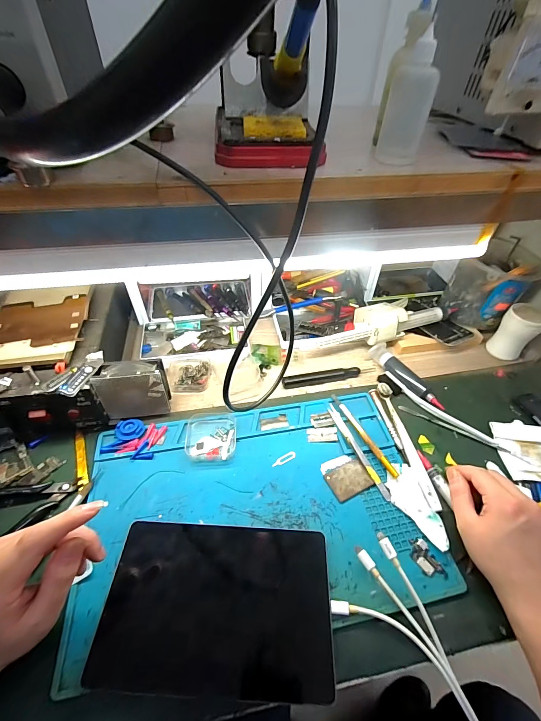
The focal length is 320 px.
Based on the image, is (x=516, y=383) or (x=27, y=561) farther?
(x=516, y=383)

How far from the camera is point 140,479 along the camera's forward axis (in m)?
0.38

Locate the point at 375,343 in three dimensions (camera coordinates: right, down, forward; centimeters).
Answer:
(16.8, -2.8, 51.3)

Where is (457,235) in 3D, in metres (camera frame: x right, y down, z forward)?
(0.192, -0.128, 0.329)

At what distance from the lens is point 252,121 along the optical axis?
0.28 metres

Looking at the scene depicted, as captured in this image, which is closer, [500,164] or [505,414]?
[500,164]

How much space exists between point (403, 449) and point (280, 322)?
0.951 ft

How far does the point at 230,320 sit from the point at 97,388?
0.27 metres

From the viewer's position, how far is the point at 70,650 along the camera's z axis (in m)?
0.28

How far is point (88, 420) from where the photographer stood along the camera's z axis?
0.41 m

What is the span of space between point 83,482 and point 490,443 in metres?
0.52

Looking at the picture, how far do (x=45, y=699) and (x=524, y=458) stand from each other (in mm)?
547

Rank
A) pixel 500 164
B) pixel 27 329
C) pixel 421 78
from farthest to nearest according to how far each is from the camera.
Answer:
1. pixel 27 329
2. pixel 500 164
3. pixel 421 78

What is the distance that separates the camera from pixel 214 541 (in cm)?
32.7

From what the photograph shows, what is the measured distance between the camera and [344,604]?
0.30m

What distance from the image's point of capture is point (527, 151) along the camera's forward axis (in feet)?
1.00

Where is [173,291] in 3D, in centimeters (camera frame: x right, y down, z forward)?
(-19.2, -13.5, 63.2)

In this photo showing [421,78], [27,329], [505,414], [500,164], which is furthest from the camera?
[505,414]

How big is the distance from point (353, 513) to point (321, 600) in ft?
0.30

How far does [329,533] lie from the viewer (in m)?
0.35

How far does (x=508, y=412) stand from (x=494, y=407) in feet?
0.06

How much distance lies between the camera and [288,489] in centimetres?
37.7
